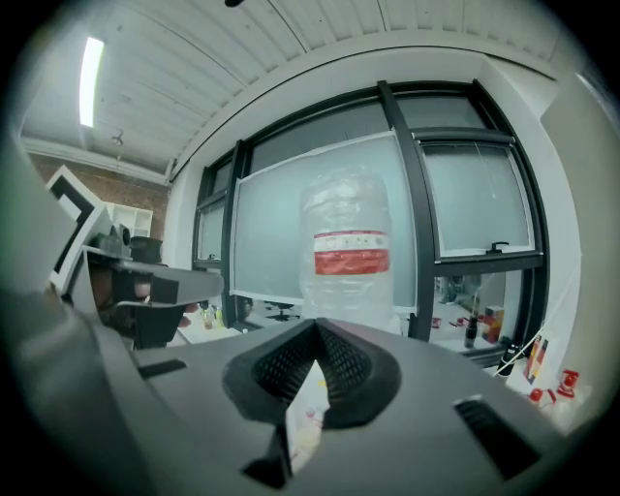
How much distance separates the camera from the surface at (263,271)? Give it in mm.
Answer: 1231 millimetres
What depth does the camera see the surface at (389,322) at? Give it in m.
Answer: 0.331 metres
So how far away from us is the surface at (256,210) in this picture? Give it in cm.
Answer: 131.3 centimetres
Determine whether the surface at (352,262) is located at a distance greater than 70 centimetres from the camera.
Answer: no
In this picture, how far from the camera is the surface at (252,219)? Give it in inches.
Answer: 52.3 inches
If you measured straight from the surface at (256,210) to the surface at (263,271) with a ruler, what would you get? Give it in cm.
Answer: 57.7 centimetres
